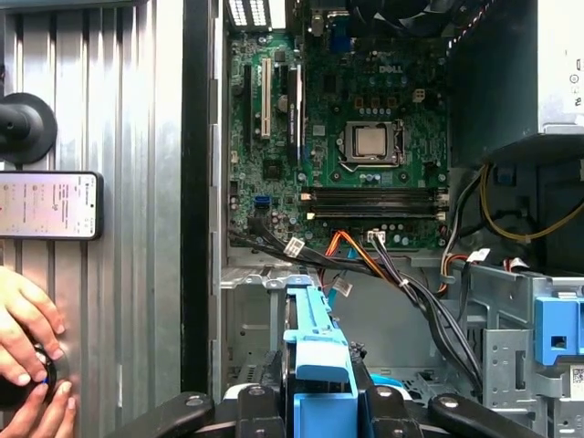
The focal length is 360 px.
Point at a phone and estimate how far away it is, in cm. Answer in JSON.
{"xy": [46, 205], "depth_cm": 41.2}
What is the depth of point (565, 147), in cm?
30.4
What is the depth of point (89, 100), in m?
0.42
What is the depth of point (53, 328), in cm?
41.5
